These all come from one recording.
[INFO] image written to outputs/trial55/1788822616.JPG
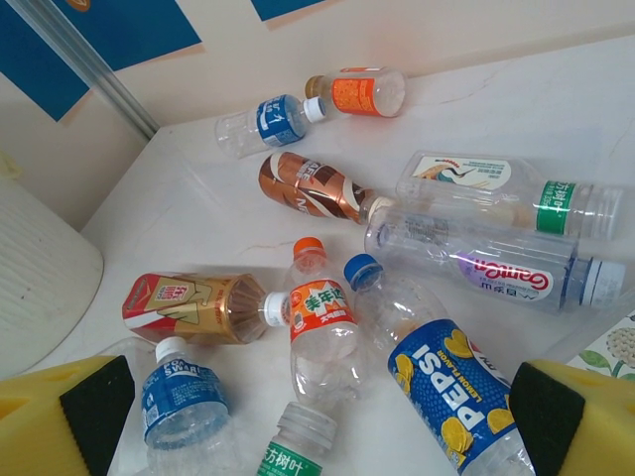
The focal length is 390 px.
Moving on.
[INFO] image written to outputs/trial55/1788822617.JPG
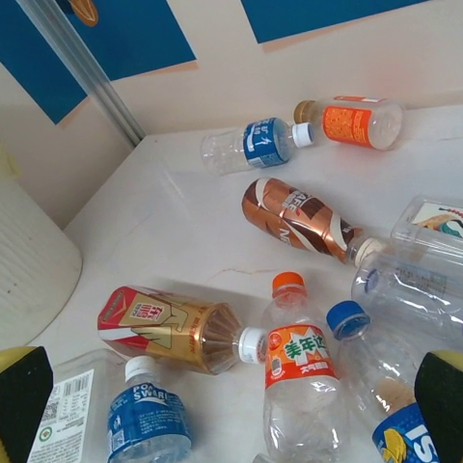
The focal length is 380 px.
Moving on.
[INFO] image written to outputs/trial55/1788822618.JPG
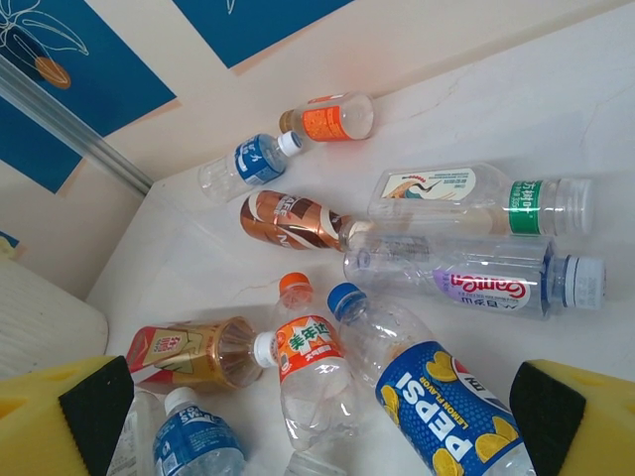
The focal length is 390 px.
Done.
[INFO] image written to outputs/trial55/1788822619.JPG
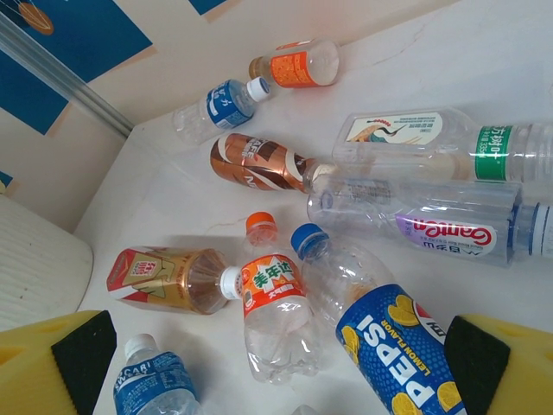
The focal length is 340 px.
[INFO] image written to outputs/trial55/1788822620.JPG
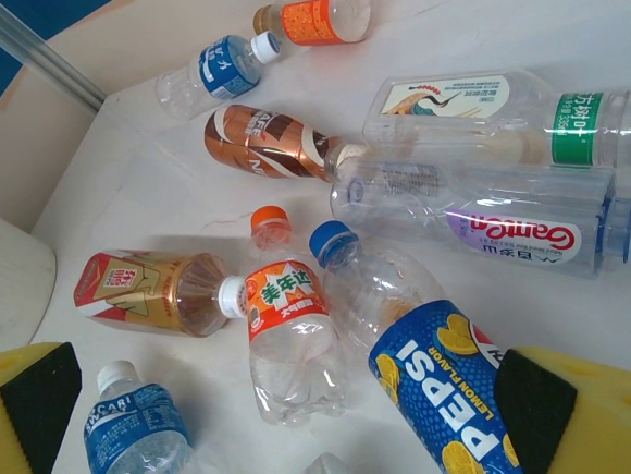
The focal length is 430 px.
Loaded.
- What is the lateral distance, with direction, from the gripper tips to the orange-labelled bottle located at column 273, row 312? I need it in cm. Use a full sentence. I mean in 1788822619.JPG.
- The lateral shift required before the jaws line up with the orange-labelled bottle located at column 273, row 312 is 0.4 cm left.
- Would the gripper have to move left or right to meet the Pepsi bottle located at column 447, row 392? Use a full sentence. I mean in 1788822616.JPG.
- Horizontally, the Pepsi bottle located at column 447, row 392 is offset from the gripper to the right.
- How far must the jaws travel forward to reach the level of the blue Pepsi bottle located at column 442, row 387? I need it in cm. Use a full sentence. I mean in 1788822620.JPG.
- Only counting the approach direction, the blue Pepsi bottle located at column 442, row 387 is forward of the fingertip plane by 6.3 cm.
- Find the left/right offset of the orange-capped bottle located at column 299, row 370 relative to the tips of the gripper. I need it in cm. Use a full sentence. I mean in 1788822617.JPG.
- With respect to the gripper tips, the lateral displacement of the orange-capped bottle located at column 299, row 370 is 4.9 cm right.
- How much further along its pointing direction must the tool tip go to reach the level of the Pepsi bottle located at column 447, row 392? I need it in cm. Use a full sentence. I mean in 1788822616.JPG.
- The gripper's remaining advance to be level with the Pepsi bottle located at column 447, row 392 is 9.3 cm.
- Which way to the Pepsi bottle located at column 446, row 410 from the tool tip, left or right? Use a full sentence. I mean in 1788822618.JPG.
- The lateral correction needed for the Pepsi bottle located at column 446, row 410 is to the right.
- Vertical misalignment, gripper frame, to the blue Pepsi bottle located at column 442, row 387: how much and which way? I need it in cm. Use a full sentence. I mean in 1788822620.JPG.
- From the hand camera's perspective, the blue Pepsi bottle located at column 442, row 387 is offset from the gripper centerline by 7.9 cm down.
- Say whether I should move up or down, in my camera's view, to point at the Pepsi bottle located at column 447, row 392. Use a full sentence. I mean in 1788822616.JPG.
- Per the wrist feed, pointing the jaws at the Pepsi bottle located at column 447, row 392 needs a move down.
